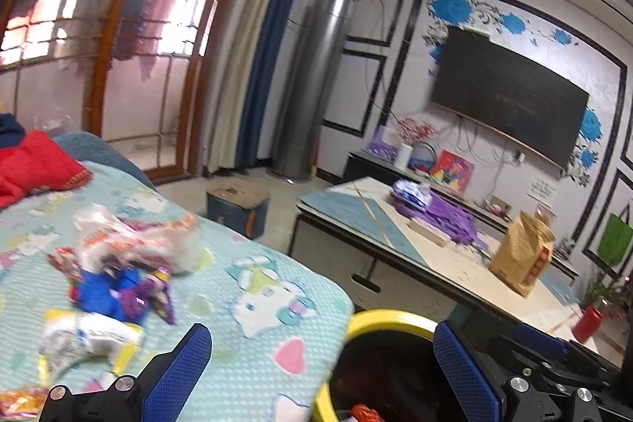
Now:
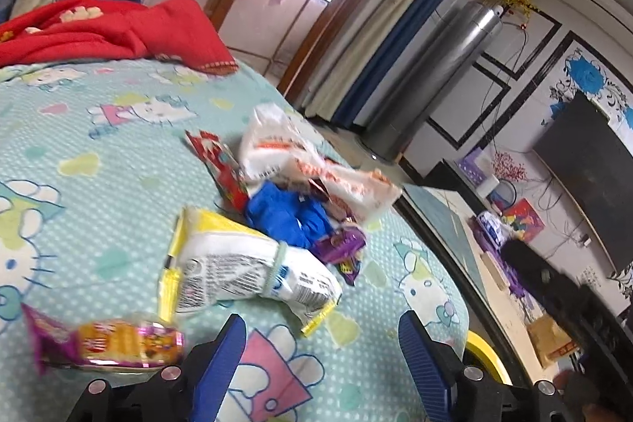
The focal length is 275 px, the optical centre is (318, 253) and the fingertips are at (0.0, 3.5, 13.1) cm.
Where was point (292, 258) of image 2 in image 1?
[85, 322]
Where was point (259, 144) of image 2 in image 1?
[87, 243]
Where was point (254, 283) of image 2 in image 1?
[73, 347]
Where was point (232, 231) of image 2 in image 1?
[57, 317]
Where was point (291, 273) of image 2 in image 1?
[85, 333]
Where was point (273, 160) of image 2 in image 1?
[97, 252]
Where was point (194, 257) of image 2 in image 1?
[43, 341]
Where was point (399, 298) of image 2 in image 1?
[226, 319]
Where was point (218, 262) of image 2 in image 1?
[50, 339]
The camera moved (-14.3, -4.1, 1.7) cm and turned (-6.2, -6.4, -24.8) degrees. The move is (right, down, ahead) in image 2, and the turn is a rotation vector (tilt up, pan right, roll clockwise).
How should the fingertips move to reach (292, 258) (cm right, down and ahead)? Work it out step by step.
In image 1: (85, 322)
Lens distortion: too large to triangulate
Depth ≈ 14.2 cm
Right of the camera = (x − centre x) × depth ÷ focal length = (292 − 318) × 14.2 ÷ 275 = -1.3 cm
Down from the camera = (y − centre y) × depth ÷ focal length = (258 − 253) × 14.2 ÷ 275 = 0.3 cm
Offset = (right, down, depth) − fingertips = (-1.3, 0.3, 14.2) − (0.0, 3.5, 13.1) = (-1.3, -3.2, 1.1) cm
Would closing now pinch that exact spot? no
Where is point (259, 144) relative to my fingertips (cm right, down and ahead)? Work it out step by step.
In image 1: (87, 243)
Lens distortion: too large to triangulate
Depth ≈ 21.4 cm
Right of the camera ≈ -5.0 cm
Down from the camera ≈ -9.1 cm
Offset = (right, down, depth) − fingertips = (-5.0, -9.1, 21.4) − (0.0, 3.5, 13.1) = (-5.0, -12.6, 8.3) cm
Would closing now pinch that exact spot? no
